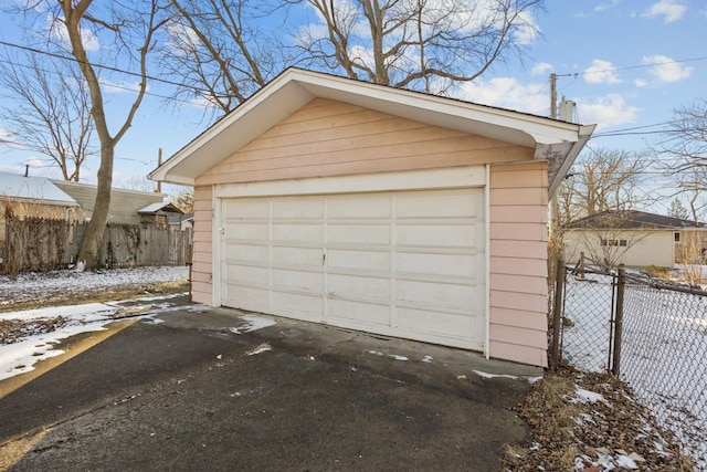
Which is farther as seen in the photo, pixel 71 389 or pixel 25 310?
pixel 25 310

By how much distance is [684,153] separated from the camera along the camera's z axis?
14.8 m

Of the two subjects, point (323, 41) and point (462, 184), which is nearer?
point (462, 184)

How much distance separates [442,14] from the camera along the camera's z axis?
11.2 meters

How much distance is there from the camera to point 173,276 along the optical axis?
10930 mm

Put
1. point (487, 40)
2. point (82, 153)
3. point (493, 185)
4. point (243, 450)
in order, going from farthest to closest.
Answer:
point (82, 153)
point (487, 40)
point (493, 185)
point (243, 450)

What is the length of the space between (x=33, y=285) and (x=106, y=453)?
920cm

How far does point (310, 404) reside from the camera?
294 centimetres

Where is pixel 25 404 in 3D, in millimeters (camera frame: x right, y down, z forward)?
(-2669, 1368, 2852)

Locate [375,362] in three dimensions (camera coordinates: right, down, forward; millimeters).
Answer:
(238, 1393, 3871)

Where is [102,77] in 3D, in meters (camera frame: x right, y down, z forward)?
(-8.84, -5.56, 12.30)

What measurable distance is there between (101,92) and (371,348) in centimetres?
1338

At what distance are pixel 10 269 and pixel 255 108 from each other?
396 inches

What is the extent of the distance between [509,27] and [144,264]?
15.1m

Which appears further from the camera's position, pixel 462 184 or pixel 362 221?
pixel 362 221

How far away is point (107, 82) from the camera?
12.2 meters

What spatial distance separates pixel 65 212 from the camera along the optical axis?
15117mm

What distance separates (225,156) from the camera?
6059 millimetres

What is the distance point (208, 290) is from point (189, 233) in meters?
9.18

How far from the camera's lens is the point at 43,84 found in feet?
58.2

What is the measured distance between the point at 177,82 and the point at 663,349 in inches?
565

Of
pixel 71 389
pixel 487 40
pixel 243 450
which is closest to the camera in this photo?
pixel 243 450

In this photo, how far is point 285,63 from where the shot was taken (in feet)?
40.6
